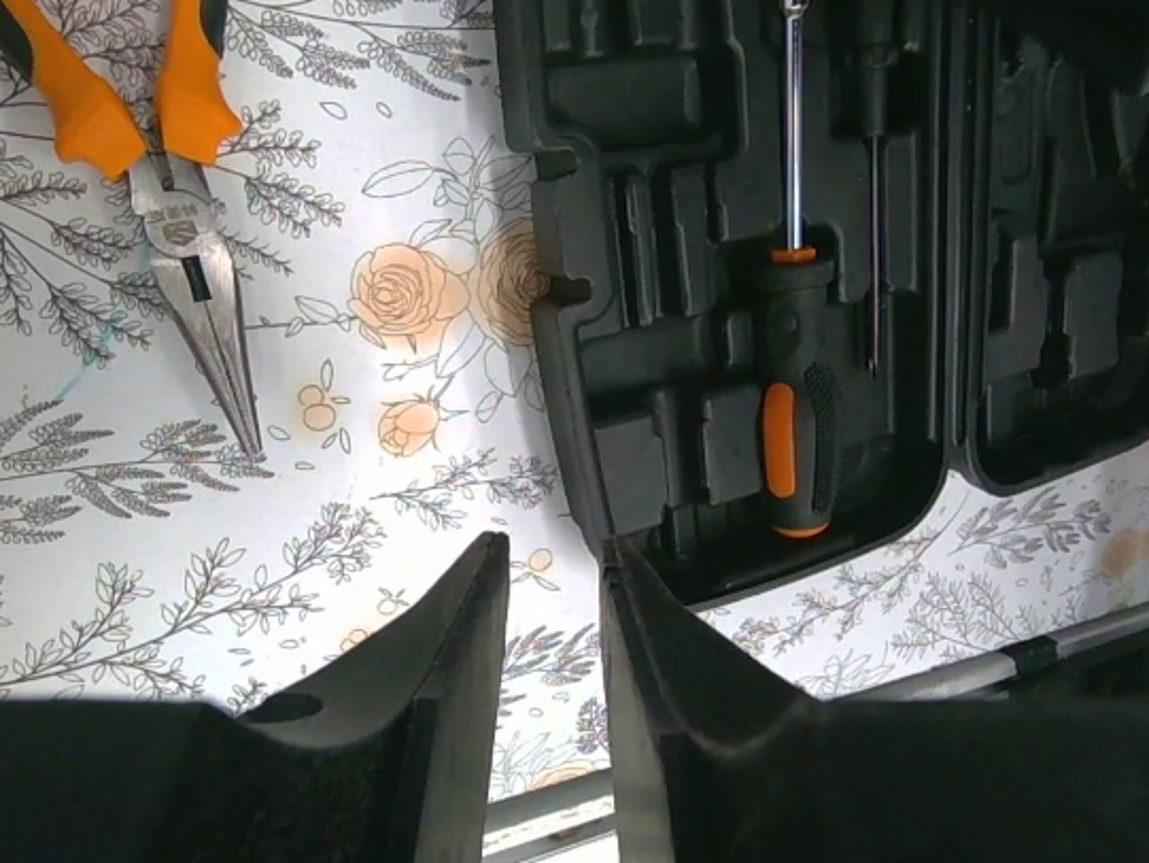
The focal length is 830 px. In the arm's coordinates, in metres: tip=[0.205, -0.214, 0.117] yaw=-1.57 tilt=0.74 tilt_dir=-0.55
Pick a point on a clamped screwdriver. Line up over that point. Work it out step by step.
Clamped screwdriver: pixel (799, 434)
Spot straight below the gripper: (398, 423)
Offset right in the picture ≈ 0.122 m
Offset up in the picture ≈ -0.008 m
Picture right, in the arm's axes = (cos(yaw), sin(yaw)) = (cos(-1.57), sin(-1.57)) = (0.001, -1.000)
Picture up, in the arm's axes = (-sin(yaw), cos(yaw)) = (1.000, 0.001)
Move = offset right · picture right + offset up · picture up = 0.122 · (0.001, -1.000) + (-0.008) · (1.000, 0.001) = (-0.008, -0.122) m
Goal = tip + move = (0.205, -0.214) + (-0.008, -0.122) = (0.197, -0.336) m
Length of the move = √((-0.008)² + (-0.122)²) = 0.122 m
Lined up before moving (within 0.02 m)? 0.122 ≥ 0.02, so no
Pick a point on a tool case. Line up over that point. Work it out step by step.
Tool case: pixel (1058, 202)
Spot straight below the gripper: (398, 423)
Offset right in the picture ≈ 0.252 m
Offset up in the picture ≈ 0.067 m
Picture right, in the arm's axes = (cos(yaw), sin(yaw)) = (cos(-1.57), sin(-1.57)) = (0.001, -1.000)
Picture up, in the arm's axes = (-sin(yaw), cos(yaw)) = (1.000, 0.001)
Move = offset right · picture right + offset up · picture up = 0.252 · (0.001, -1.000) + 0.067 · (1.000, 0.001) = (0.067, -0.252) m
Goal = tip + move = (0.205, -0.214) + (0.067, -0.252) = (0.272, -0.466) m
Length of the move = √(0.067² + (-0.252)²) = 0.261 m
Lined up before moving (within 0.02 m)? 0.261 ≥ 0.02, so no
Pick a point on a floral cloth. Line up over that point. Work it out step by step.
Floral cloth: pixel (86, 540)
Spot straight below the gripper: (398, 423)
Offset right in the picture ≈ -0.084 m
Offset up in the picture ≈ -0.023 m
Picture right, in the arm's axes = (cos(yaw), sin(yaw)) = (cos(-1.57), sin(-1.57)) = (0.001, -1.000)
Picture up, in the arm's axes = (-sin(yaw), cos(yaw)) = (1.000, 0.001)
Move = offset right · picture right + offset up · picture up = -0.084 · (0.001, -1.000) + (-0.023) · (1.000, 0.001) = (-0.023, 0.084) m
Goal = tip + move = (0.205, -0.214) + (-0.023, 0.084) = (0.182, -0.130) m
Length of the move = √((-0.023)² + 0.084²) = 0.087 m
Lined up before moving (within 0.02 m)? 0.087 ≥ 0.02, so no
